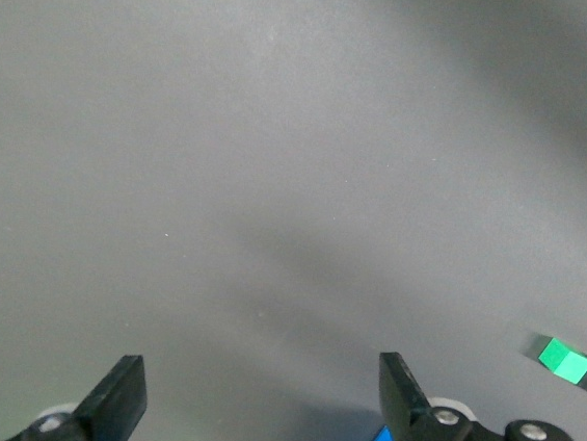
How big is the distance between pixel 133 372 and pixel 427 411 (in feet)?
0.318

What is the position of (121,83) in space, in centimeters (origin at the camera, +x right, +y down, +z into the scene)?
(-19.9, -15.8, 46.3)

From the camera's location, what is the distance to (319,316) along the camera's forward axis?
1.738 ft

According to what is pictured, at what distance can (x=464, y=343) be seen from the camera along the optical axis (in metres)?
0.533

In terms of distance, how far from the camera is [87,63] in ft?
1.505

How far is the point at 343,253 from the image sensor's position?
19.94 inches

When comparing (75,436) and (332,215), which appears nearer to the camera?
(75,436)

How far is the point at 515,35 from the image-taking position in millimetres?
438

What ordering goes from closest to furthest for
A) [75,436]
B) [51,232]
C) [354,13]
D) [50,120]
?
[75,436] < [354,13] < [50,120] < [51,232]

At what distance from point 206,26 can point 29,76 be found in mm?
217

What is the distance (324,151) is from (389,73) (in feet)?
0.364

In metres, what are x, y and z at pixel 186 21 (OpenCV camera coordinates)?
(-0.118, -0.219, 0.444)

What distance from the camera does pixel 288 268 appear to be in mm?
514

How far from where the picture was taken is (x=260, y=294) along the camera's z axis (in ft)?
1.721

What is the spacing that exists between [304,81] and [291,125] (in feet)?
0.165

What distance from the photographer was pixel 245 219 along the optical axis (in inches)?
19.67

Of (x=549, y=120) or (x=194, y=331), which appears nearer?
(x=549, y=120)

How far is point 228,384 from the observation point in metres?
0.560

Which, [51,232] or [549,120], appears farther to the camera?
[51,232]

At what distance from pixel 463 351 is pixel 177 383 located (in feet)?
1.305

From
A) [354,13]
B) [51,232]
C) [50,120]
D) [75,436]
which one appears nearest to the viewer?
[75,436]

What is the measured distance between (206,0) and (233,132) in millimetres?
143

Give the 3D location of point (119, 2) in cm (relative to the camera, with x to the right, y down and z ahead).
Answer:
(-19.1, -23.9, 44.1)
